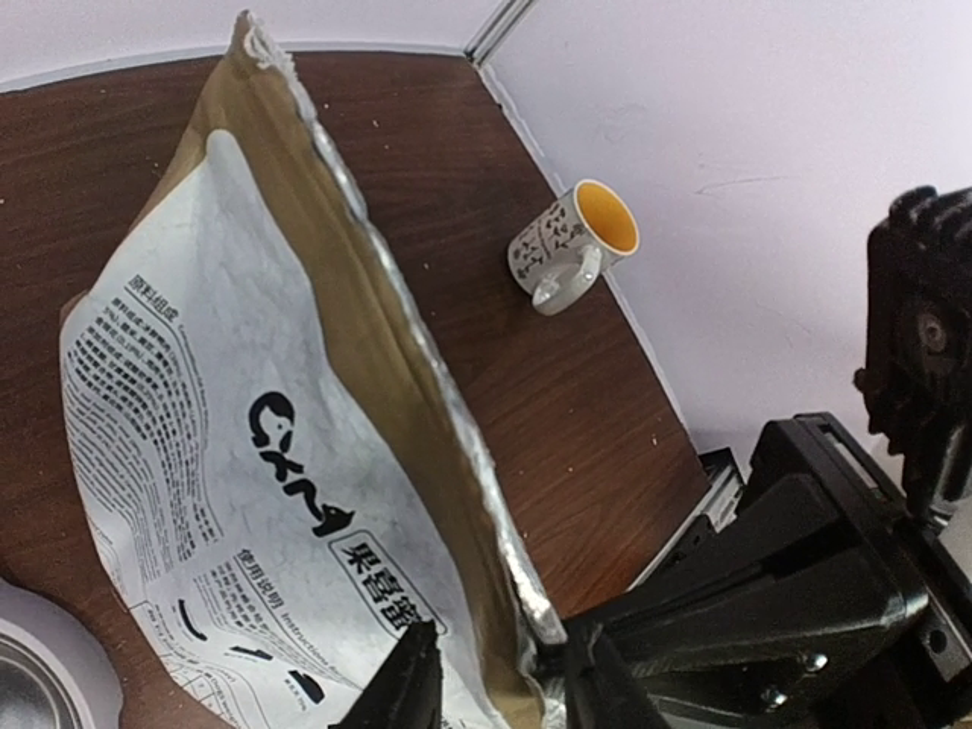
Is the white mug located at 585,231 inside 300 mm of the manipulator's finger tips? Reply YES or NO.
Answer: NO
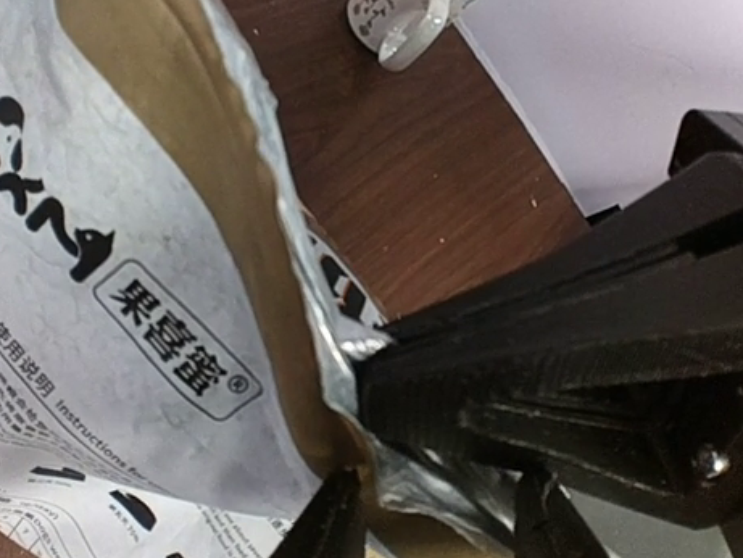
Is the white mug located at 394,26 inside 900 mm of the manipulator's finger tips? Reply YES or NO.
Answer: YES
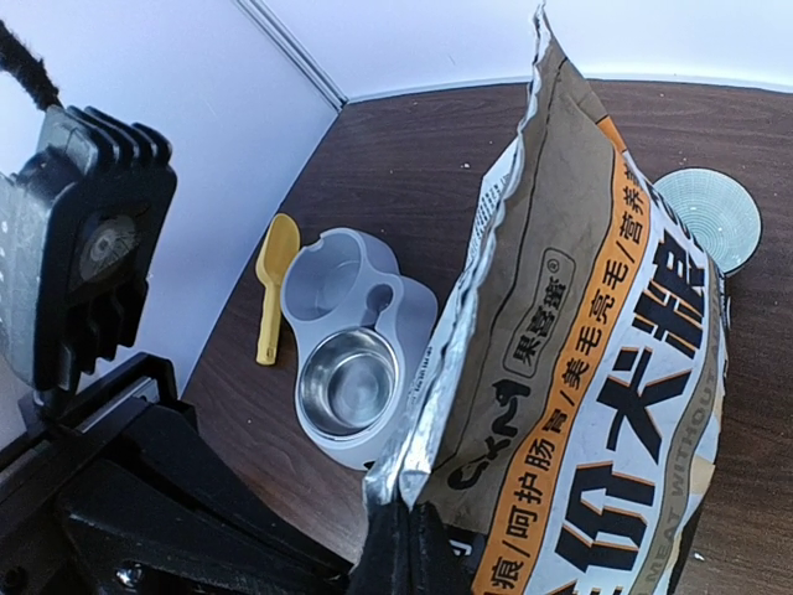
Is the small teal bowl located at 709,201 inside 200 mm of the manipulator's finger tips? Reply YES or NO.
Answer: NO
